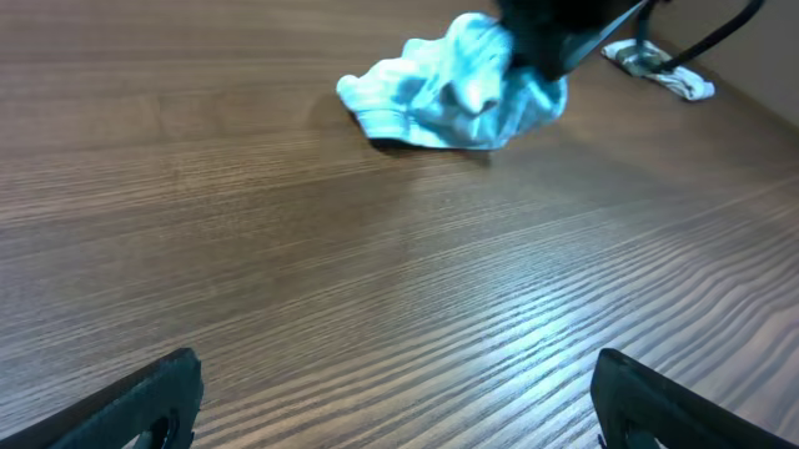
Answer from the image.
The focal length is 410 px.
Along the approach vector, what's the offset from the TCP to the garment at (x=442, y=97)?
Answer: Ignoring sideways offset, the garment at (x=442, y=97) is ahead of the fingertips along the gripper's pointing direction by 23.4cm.
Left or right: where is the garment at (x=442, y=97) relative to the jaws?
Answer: Relative to the end effector, the garment at (x=442, y=97) falls on the right.
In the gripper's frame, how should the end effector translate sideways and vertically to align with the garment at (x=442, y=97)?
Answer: To center the garment at (x=442, y=97) on the tool axis, the gripper moves 3.1cm to the right and 2.6cm up.
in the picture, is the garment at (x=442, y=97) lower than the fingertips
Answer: No.
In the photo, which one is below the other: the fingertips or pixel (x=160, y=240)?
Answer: The fingertips appear below pixel (x=160, y=240) in the photo.
